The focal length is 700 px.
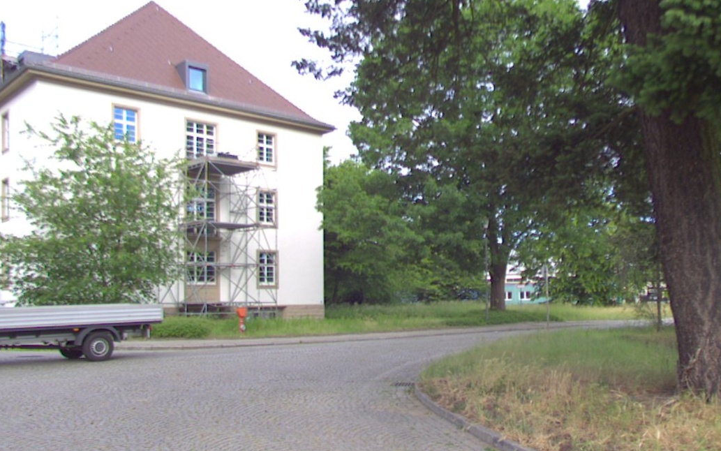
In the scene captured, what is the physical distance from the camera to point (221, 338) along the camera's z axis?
85.8 ft

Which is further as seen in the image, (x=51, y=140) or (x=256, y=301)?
(x=256, y=301)

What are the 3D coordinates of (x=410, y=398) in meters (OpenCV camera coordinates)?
(0.81, 2.72, 11.09)

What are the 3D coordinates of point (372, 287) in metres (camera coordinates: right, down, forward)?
(0.99, 4.85, 55.60)

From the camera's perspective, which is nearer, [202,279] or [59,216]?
[59,216]

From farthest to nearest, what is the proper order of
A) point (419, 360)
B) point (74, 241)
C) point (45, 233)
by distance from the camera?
1. point (45, 233)
2. point (74, 241)
3. point (419, 360)

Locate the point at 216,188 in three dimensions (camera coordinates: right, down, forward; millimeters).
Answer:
(-8008, -1939, 39870)

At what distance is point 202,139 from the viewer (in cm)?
3983

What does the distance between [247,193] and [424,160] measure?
11.3 metres

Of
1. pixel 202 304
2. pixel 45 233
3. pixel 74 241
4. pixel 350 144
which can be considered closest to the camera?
pixel 74 241

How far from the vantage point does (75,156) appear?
3005cm

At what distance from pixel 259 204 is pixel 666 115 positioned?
32202mm

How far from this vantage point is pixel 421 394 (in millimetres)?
10910

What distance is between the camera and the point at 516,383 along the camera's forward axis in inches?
344

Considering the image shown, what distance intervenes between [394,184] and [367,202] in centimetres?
431

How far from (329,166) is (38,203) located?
28149 mm

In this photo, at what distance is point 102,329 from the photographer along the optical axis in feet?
56.6

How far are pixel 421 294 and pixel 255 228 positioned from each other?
125 ft

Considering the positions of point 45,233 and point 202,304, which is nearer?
point 45,233

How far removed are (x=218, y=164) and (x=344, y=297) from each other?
32.1 meters

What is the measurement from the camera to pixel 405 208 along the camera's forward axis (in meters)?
38.4

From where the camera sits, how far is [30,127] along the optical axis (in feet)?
115

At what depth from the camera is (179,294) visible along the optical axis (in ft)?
124
